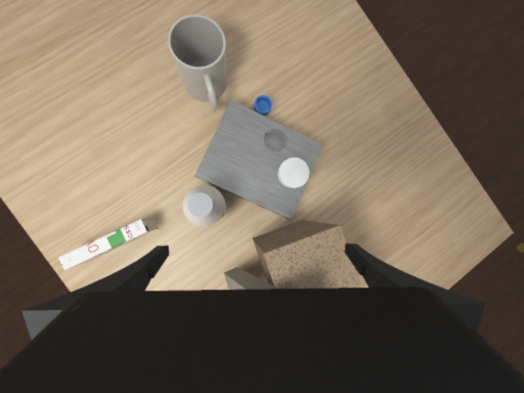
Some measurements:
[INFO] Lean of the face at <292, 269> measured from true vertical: 90 deg
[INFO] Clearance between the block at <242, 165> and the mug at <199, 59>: 1.3 centimetres
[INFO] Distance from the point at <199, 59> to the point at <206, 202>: 28.5 centimetres
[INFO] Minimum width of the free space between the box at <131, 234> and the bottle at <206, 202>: 6.4 centimetres
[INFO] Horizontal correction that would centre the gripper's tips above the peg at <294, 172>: 11.9 centimetres
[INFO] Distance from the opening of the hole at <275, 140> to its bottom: 2.1 centimetres
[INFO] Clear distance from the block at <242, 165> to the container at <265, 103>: 0.8 centimetres
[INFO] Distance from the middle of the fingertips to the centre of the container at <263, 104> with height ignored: 20.9 centimetres
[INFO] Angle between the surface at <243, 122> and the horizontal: 0 deg
